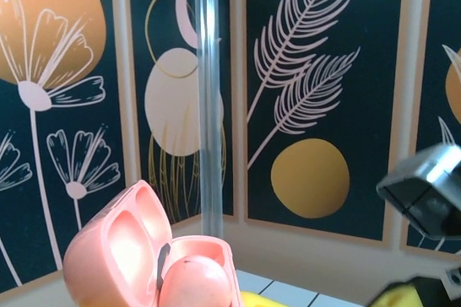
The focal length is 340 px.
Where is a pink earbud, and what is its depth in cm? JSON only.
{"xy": [195, 298], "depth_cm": 6.6}
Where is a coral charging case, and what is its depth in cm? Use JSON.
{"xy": [111, 261], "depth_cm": 6.0}
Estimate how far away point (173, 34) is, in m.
0.752
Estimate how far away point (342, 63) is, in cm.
65.8
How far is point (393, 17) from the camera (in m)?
0.591
